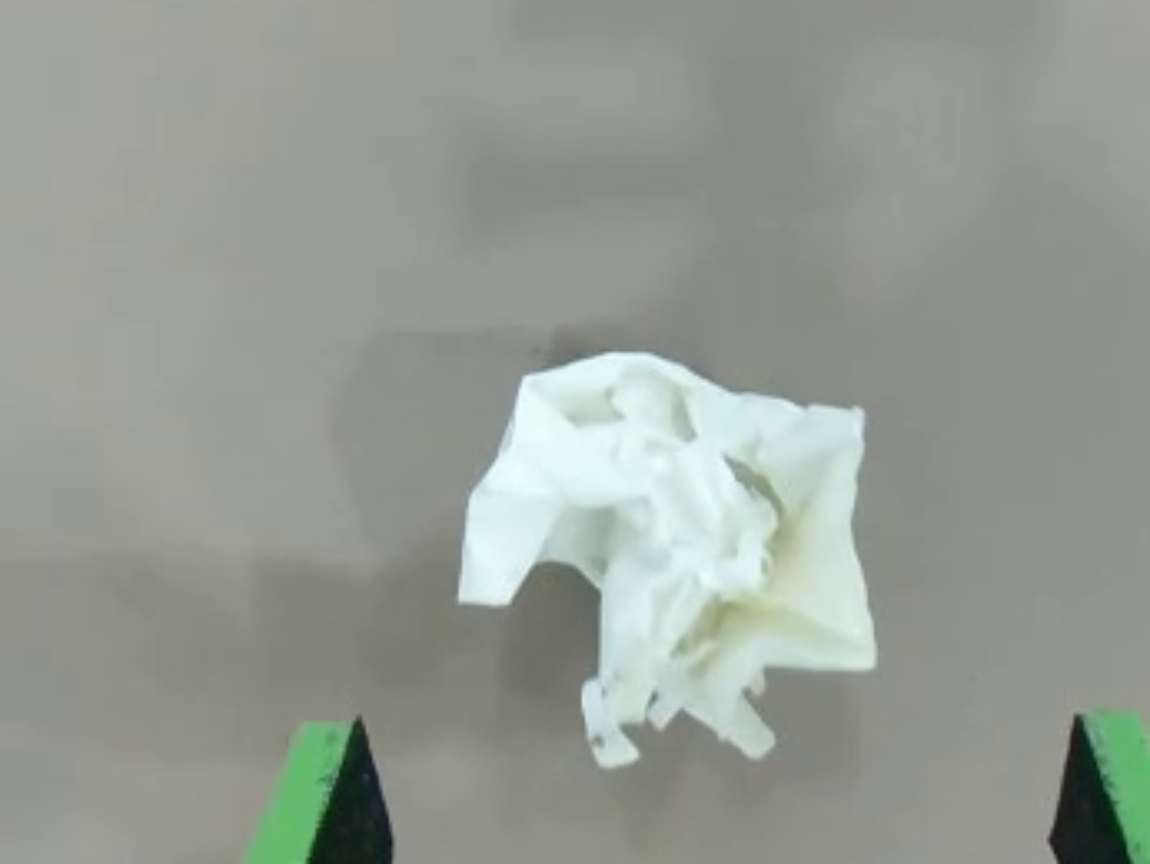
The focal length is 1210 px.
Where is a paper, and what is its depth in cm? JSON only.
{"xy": [699, 500], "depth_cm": 16.0}
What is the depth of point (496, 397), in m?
0.181
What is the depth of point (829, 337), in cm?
18.1
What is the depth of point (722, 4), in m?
0.173
